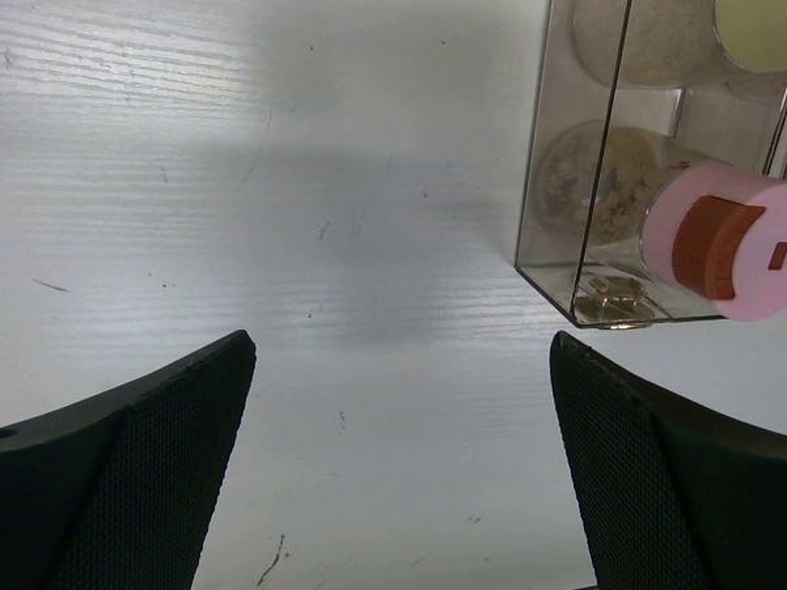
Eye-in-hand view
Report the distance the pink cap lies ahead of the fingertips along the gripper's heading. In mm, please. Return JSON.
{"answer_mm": 26}

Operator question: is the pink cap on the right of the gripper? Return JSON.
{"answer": true}

